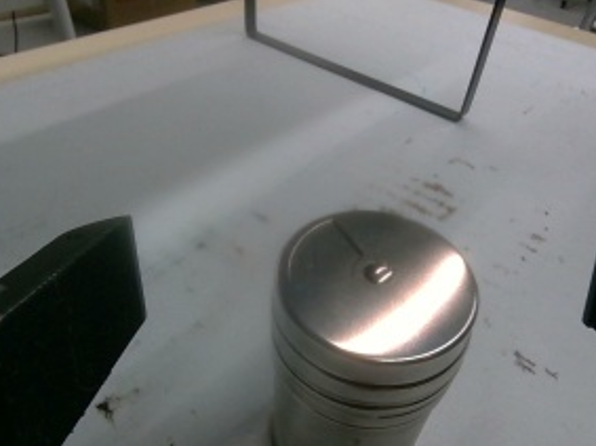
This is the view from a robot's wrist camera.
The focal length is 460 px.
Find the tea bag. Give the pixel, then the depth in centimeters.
no tea bag in view
Locate the steel canister and estimate the distance from the camera (centimeters).
(373, 337), 8 cm
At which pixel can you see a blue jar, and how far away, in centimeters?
blue jar not visible
